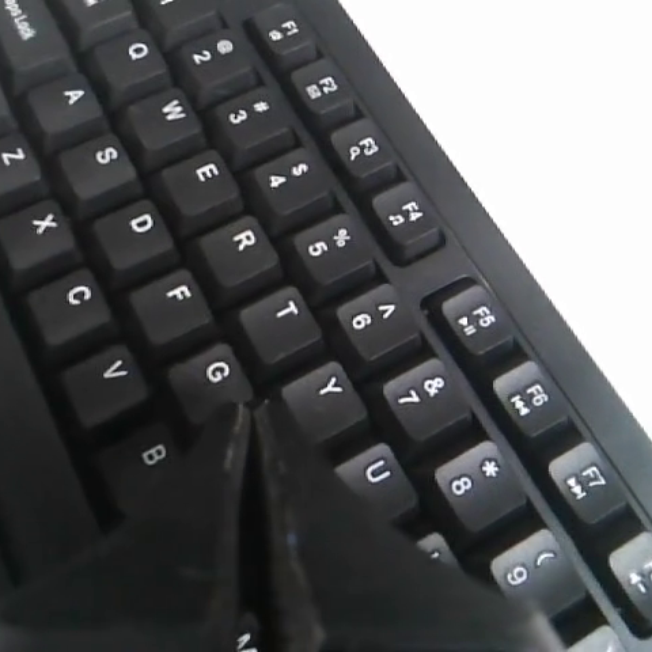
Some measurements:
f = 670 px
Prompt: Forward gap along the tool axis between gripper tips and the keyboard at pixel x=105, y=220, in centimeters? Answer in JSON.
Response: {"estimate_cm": 4.5}

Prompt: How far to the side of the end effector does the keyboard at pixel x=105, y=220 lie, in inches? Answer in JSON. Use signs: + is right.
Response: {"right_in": -1.2}

